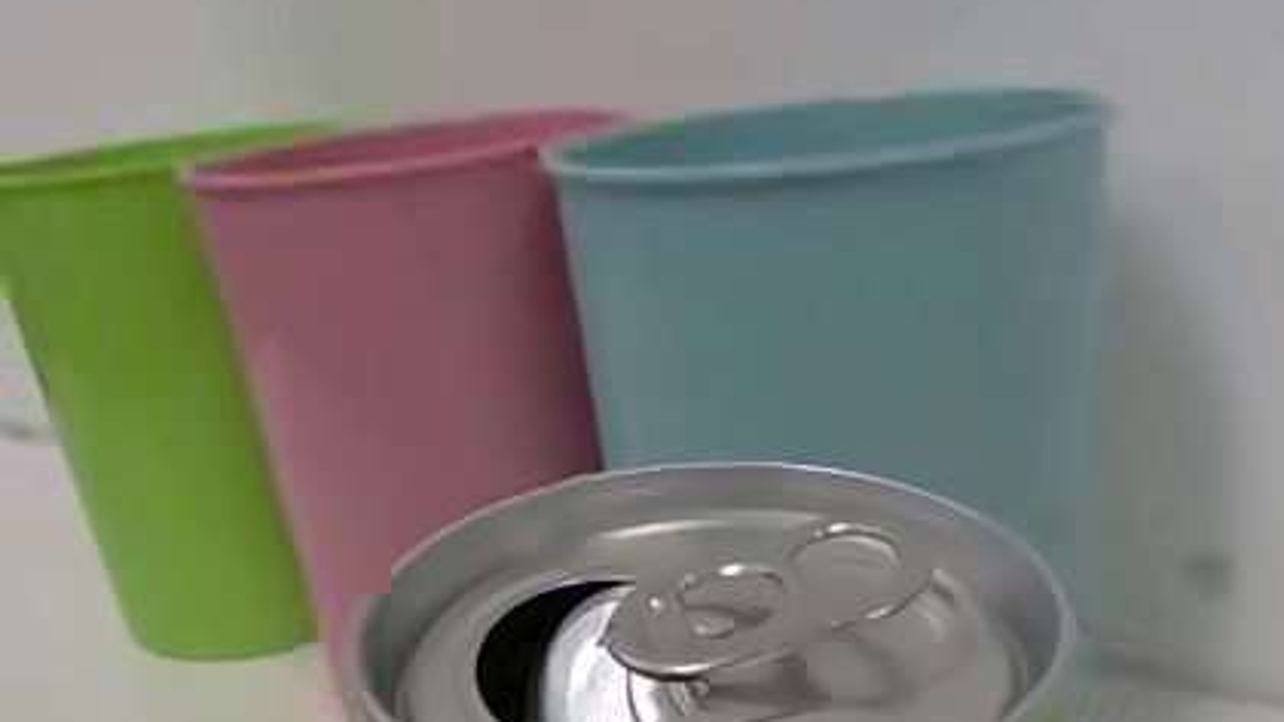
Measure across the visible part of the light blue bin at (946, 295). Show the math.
True size ≈ 14.0 cm
Opposite edges: (578, 302), (1091, 335)
Size in pixels = sqrt((1091 - 578)^2 + (335 - 302)^2) = 514 px
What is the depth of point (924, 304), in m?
0.291
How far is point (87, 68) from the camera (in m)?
0.673
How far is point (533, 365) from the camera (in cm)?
40.4
